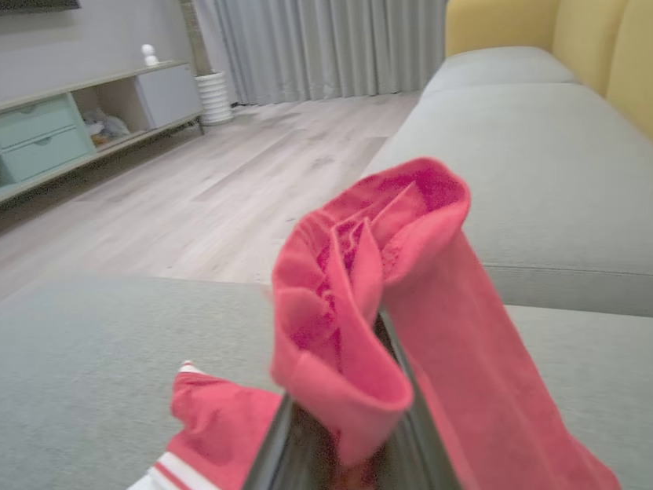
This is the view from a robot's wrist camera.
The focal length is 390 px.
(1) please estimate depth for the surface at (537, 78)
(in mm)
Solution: Roughly 1323 millimeters
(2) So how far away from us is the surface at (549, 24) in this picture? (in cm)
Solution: Roughly 212.9 centimeters
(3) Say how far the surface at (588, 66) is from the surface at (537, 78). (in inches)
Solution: Roughly 7.1 inches
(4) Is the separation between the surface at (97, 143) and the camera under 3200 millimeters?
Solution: Yes
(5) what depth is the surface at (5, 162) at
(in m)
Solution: Roughly 1.772 meters
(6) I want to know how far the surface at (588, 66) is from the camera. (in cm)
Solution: Roughly 130.8 centimeters
